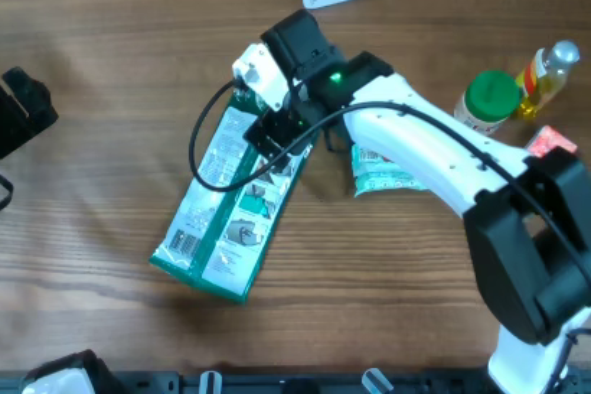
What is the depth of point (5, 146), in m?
0.66
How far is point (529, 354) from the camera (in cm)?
56.8
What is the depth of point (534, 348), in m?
0.54
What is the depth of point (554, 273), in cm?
47.7
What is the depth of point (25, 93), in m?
0.66
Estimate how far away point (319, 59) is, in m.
0.68
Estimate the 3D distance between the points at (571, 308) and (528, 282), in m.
0.05
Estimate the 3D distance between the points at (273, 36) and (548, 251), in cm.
35.2
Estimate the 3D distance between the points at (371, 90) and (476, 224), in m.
0.19
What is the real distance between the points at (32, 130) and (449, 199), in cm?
40.4
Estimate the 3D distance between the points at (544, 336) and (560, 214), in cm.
9.5
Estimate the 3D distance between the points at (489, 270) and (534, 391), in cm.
23.2
